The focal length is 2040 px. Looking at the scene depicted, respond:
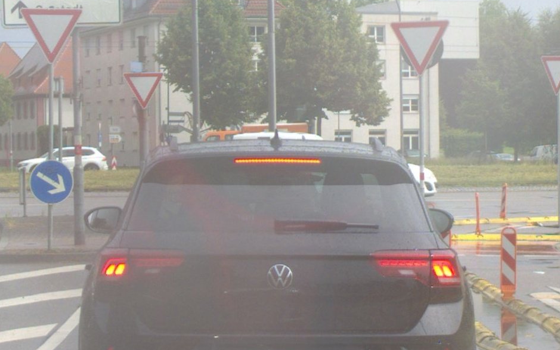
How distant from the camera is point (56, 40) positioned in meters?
27.2

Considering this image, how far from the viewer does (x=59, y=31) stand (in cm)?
2717

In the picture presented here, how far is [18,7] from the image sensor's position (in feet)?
101

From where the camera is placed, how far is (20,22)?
31.2 meters

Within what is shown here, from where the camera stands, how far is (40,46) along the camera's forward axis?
27.2 metres

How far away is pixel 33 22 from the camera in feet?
102

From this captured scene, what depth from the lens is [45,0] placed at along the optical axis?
31198mm
